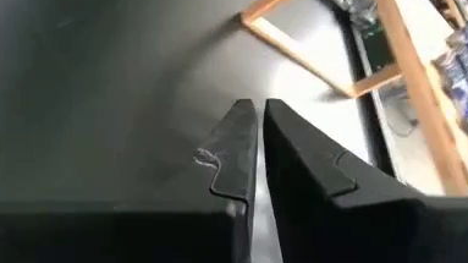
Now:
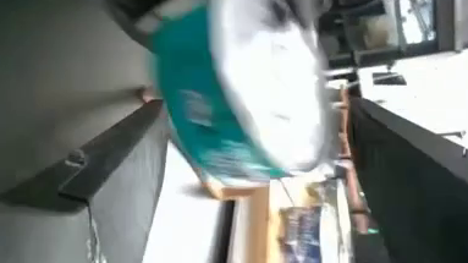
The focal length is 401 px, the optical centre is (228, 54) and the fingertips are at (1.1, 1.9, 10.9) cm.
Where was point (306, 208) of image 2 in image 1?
[457, 50]
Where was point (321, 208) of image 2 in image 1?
out of view
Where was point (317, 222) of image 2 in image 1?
out of view
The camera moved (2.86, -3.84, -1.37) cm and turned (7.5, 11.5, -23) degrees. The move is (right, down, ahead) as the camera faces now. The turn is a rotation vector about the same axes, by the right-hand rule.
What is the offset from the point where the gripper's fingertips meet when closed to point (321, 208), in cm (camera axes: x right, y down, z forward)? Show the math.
Same point in image 1: out of view, so can't triangulate
Estimated depth ≈ 34.2 cm
Right of the camera = (x - centre x) * depth / focal length = (321 - 228) * 34.2 / 401 = 7.9 cm
Down from the camera = (y - centre y) * depth / focal length = (208 - 54) * 34.2 / 401 = 13.1 cm
Offset = (right, down, depth) - fingertips = (7.9, 13.1, 34.2) - (1.1, 1.9, 10.9) = (6.8, 11.2, 23.3) cm
Between the fingers? no
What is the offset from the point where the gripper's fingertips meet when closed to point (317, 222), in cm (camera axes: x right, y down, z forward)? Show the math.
Same point in image 1: out of view, so can't triangulate
Estimated depth ≈ 32.6 cm
Right of the camera = (x - centre x) * depth / focal length = (317 - 228) * 32.6 / 401 = 7.2 cm
Down from the camera = (y - centre y) * depth / focal length = (222 - 54) * 32.6 / 401 = 13.7 cm
Offset = (right, down, depth) - fingertips = (7.2, 13.7, 32.6) - (1.1, 1.9, 10.9) = (6.1, 11.8, 21.7) cm
Between the fingers? no
